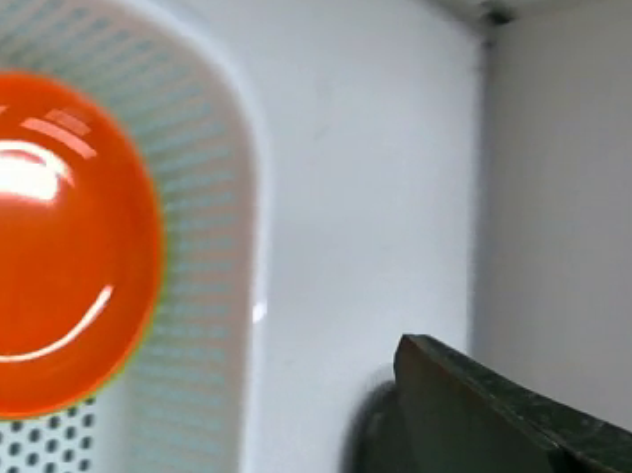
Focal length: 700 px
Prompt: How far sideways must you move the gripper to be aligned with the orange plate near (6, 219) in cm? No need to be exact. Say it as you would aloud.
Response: Nine centimetres to the left.

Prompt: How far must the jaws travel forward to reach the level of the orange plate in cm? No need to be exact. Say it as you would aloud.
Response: Thirteen centimetres.

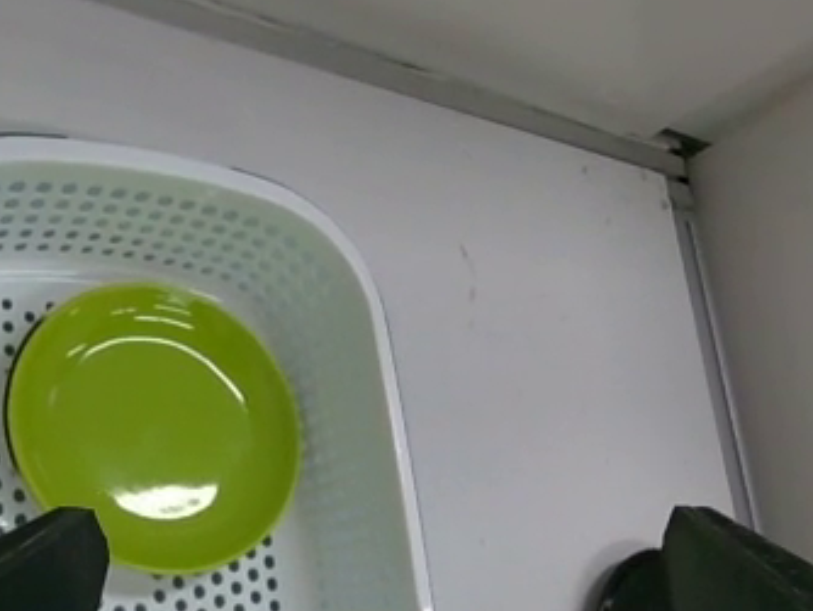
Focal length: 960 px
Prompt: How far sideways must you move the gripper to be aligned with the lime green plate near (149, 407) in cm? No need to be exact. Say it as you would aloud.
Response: Thirteen centimetres to the left.

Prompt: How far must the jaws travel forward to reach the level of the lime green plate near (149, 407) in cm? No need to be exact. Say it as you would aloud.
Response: Twenty-three centimetres.

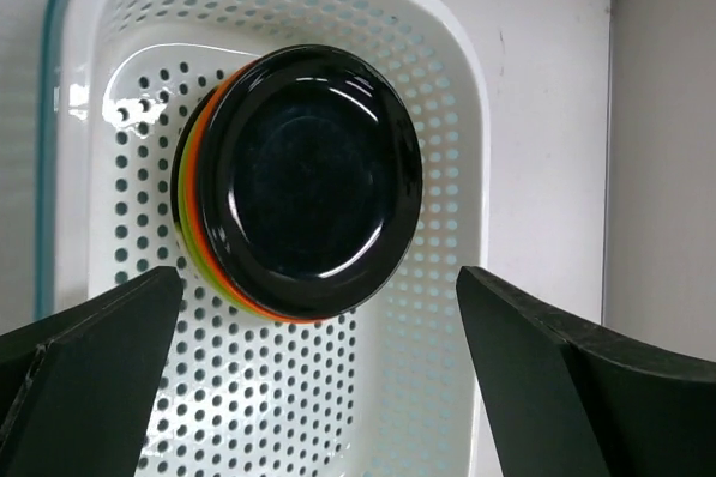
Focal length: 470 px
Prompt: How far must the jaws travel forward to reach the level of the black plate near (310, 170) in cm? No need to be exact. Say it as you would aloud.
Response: Ten centimetres.

